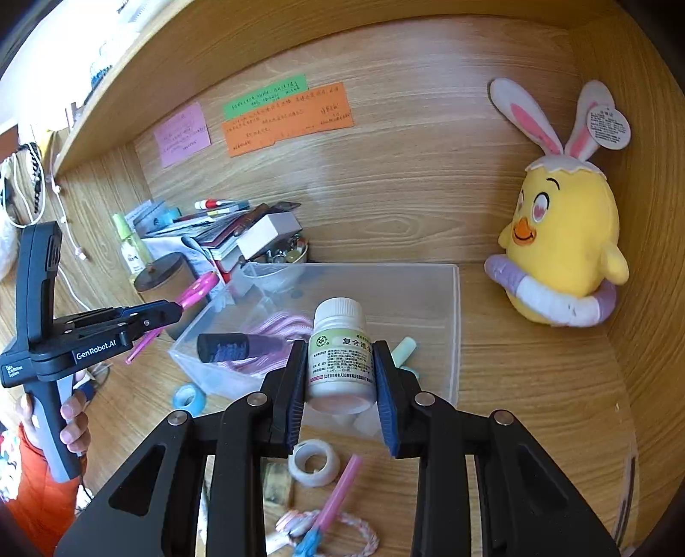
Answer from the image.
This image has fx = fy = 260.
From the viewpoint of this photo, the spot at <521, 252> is 213 millimeters away.
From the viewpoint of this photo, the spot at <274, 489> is 161 millimeters away.
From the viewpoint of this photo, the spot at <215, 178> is 404 millimeters away.
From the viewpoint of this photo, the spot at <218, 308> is 284 millimeters away.
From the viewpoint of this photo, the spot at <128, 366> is 330 millimeters away.
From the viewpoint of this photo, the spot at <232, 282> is 307 millimeters away.
